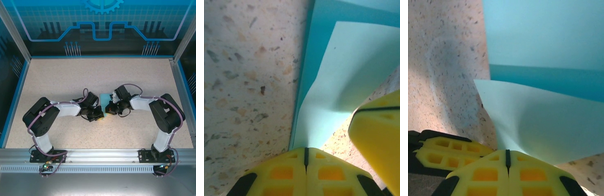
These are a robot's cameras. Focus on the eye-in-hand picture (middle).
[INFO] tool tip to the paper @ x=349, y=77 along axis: 12 millimeters.
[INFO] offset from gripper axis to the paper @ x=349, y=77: 22 millimeters to the right, 44 millimeters up.
